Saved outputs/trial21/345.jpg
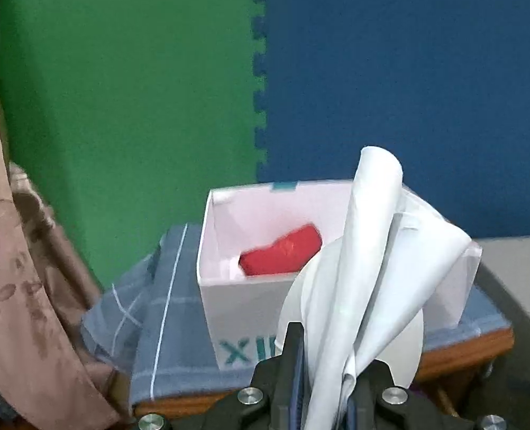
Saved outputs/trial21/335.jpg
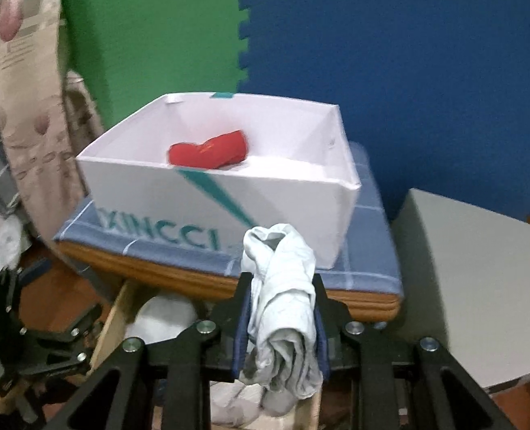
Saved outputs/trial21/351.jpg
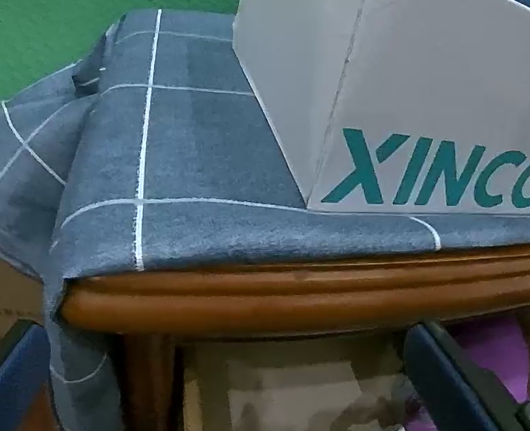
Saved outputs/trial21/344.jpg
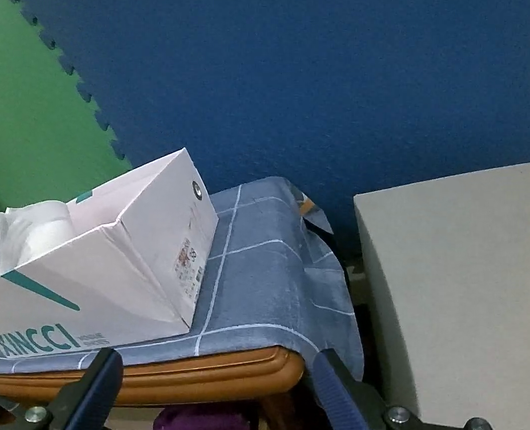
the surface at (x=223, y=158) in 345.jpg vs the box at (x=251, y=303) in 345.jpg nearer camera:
The box at (x=251, y=303) in 345.jpg.
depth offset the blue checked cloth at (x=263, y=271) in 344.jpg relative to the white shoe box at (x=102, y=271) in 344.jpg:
3.2 inches.
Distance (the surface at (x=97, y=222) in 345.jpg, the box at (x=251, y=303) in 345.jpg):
22.3 inches.
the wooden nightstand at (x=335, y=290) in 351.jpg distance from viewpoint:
6.6 inches.
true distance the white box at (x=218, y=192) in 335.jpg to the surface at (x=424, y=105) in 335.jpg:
19.8 inches.
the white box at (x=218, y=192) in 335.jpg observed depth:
8.1 inches.
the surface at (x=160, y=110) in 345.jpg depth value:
23.9 inches.
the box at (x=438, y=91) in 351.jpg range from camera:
6.2 inches.
